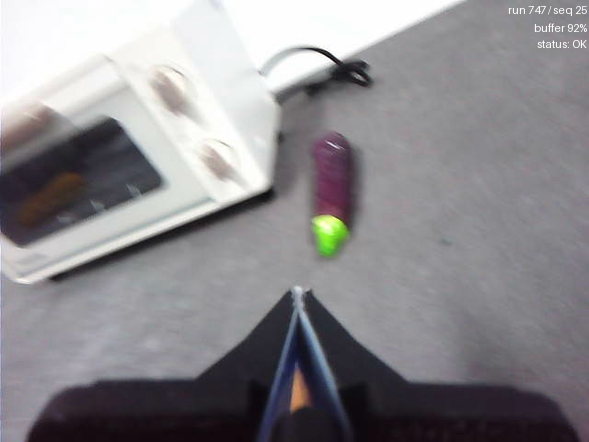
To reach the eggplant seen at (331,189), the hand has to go right.
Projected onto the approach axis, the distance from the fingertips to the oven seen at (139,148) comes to 29.7cm.
